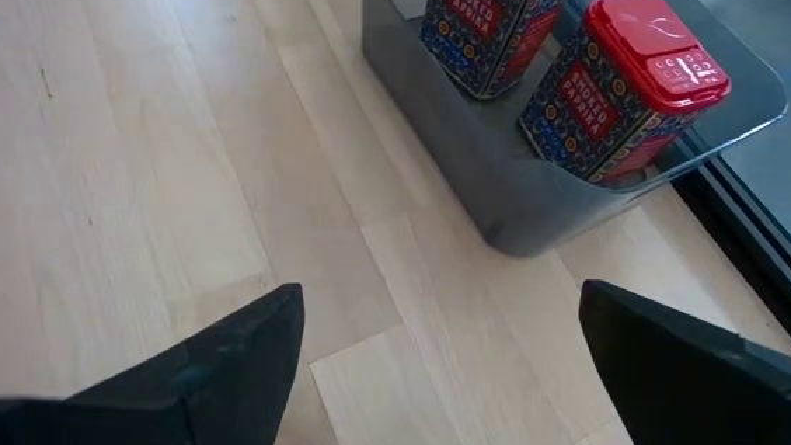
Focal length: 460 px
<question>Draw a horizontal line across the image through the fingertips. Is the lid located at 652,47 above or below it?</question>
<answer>Above.</answer>
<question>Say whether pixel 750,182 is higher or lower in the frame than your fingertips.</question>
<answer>Higher.</answer>
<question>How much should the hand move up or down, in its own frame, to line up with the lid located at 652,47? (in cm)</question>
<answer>6.2 up</answer>
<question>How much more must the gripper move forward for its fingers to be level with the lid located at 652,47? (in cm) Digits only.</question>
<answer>11.9</answer>
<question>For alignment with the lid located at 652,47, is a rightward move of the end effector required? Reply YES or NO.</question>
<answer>YES.</answer>
